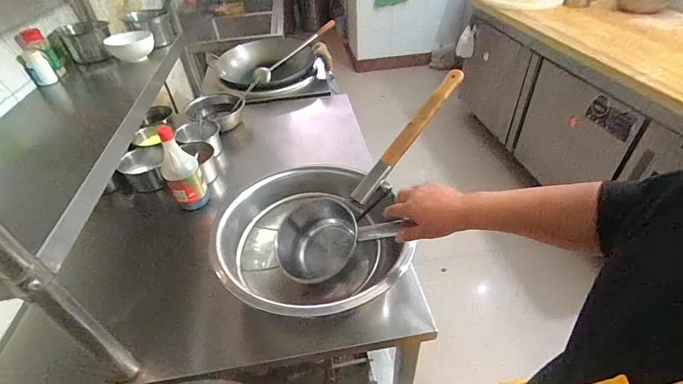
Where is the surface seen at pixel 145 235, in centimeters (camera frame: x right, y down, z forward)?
(-56.4, 12.4, 100.8)

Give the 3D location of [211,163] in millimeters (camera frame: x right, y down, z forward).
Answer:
(-367, -81, 984)

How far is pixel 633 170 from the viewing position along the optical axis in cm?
118.2

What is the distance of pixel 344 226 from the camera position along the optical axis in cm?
70.1

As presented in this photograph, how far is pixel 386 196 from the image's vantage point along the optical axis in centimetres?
75.0

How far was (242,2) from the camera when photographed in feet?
7.25

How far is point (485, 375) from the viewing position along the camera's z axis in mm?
1078

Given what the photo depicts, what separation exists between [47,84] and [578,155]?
6.597ft

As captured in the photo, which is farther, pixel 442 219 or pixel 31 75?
pixel 31 75

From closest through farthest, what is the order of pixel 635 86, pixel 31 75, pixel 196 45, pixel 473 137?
pixel 31 75, pixel 635 86, pixel 196 45, pixel 473 137

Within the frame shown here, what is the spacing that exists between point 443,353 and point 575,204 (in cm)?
83.3

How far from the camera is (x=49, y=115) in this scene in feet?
2.69

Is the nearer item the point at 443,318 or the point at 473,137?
the point at 443,318

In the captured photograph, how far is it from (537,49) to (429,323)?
5.269 ft

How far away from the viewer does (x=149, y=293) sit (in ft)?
3.17

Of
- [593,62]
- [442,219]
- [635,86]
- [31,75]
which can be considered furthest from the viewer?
[593,62]

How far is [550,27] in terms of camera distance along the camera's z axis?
5.388 ft

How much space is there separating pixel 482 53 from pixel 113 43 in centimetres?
172.6

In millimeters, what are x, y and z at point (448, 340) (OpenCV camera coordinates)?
(341, 474, 1118)

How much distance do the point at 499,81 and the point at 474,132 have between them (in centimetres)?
32.0

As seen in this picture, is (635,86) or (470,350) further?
(635,86)

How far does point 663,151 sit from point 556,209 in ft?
3.40

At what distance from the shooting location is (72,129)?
0.87m
